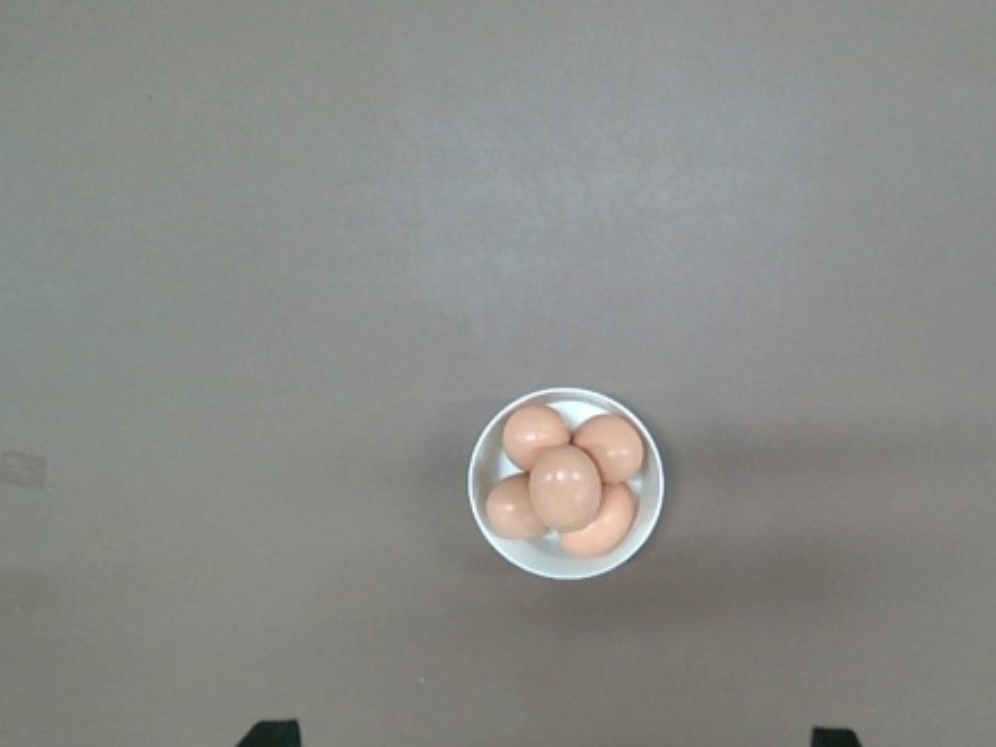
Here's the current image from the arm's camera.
The span of the egg seen at (562, 471) from edge to edge is 4.1 centimeters.
The true width of the bowl seen at (538, 556) is 12.0 centimeters.
The depth of the egg seen at (562, 471) is 51.4 centimeters.
